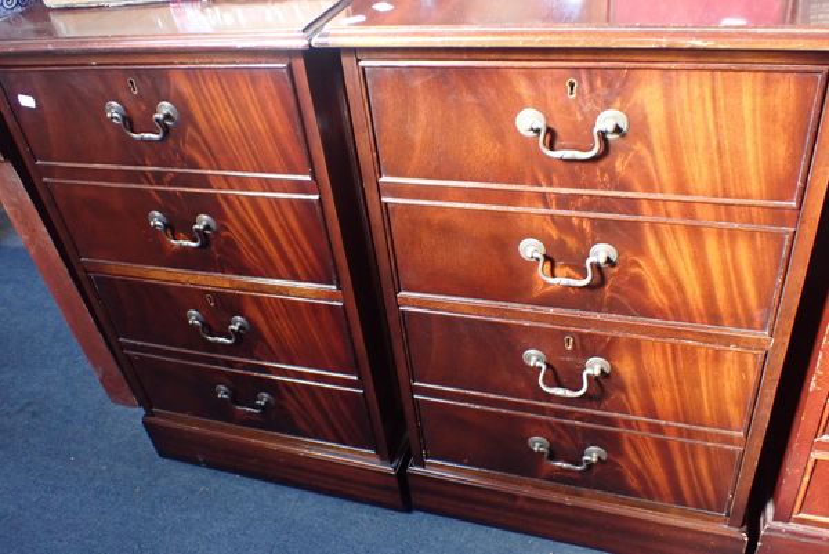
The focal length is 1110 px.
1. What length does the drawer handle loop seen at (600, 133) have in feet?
0.4 ft
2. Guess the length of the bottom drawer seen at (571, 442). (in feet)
1.4 ft
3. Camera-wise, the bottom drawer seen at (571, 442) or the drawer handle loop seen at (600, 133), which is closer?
The drawer handle loop
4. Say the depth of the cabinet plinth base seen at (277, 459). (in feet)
5.5 ft
